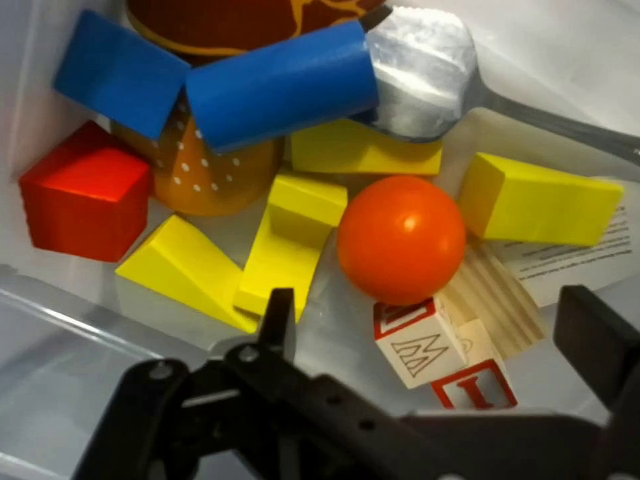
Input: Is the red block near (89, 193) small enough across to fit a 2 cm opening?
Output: No.
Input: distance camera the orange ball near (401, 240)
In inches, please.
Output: Close to 7 in.
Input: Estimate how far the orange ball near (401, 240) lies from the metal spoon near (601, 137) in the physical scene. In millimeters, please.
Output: Estimated: 93 mm.
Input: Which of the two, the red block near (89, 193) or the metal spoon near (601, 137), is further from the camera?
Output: the metal spoon
